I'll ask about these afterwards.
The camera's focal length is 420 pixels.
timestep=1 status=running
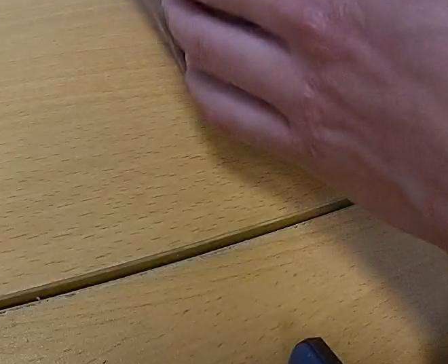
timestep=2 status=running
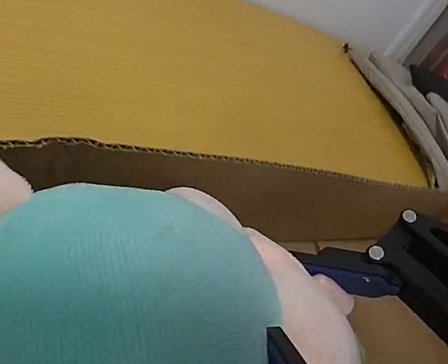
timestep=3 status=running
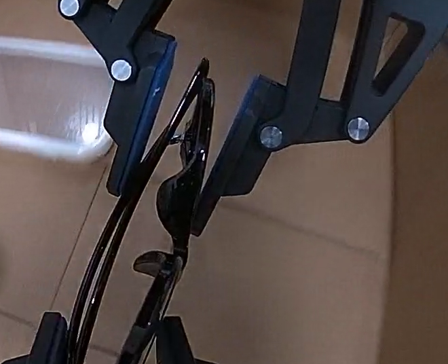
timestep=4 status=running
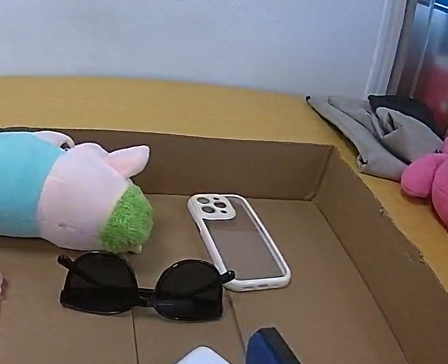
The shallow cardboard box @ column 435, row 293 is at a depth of 0.338 meters.
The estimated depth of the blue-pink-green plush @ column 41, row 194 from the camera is 0.332 meters.
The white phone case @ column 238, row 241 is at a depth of 0.440 meters.
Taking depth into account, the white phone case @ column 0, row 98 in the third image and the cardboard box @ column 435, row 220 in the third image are 0.248 meters apart.
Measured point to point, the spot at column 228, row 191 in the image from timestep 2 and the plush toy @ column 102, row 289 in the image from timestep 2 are 0.133 meters apart.
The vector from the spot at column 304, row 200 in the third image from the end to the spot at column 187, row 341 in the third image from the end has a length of 0.177 meters.
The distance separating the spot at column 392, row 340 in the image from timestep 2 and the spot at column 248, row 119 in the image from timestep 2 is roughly 0.221 meters.
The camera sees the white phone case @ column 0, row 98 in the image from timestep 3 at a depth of 0.213 meters.
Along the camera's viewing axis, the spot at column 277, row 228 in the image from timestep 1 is 0.147 meters out.
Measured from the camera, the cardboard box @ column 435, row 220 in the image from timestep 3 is 0.196 meters away.
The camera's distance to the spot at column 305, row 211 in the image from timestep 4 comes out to 0.539 meters.
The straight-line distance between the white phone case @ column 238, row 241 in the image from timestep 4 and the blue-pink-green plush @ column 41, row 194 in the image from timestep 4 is 0.209 meters.
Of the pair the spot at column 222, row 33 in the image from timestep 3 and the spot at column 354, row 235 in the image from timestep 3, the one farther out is the spot at column 222, row 33 in the image from timestep 3.
